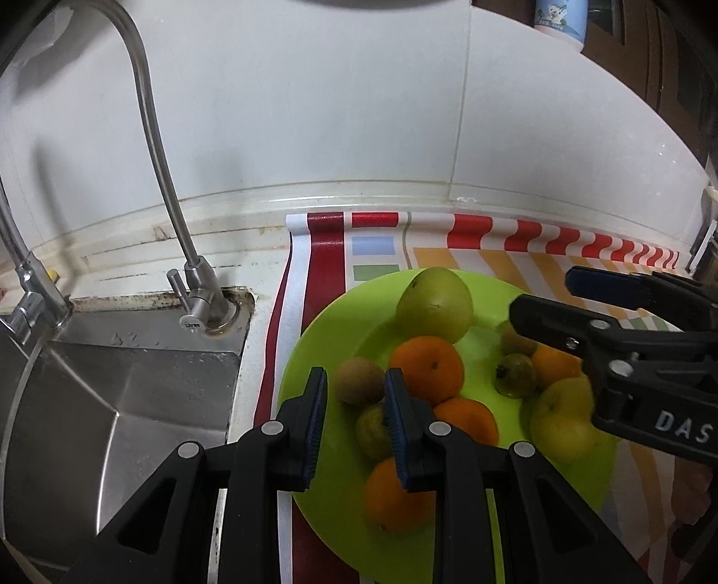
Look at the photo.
What's the camera depth reading for the surface at (540, 499)?
4.3 cm
Verify: the orange @ (427, 369) has smaller depth from the camera than the sink @ (121, 387). Return a boolean.
true
What's the z-distance of the small brown fruit @ (360, 380) from the camera?
13.3 cm
Let me check the distance from the orange @ (427, 369) to the small brown fruit @ (360, 380).
3.3 cm
Is the surface at (445, 468) located more distant from the camera compared to the surface at (567, 225)? Return a boolean.
false
Let me know the depth of the surface at (290, 146).
22.2 cm
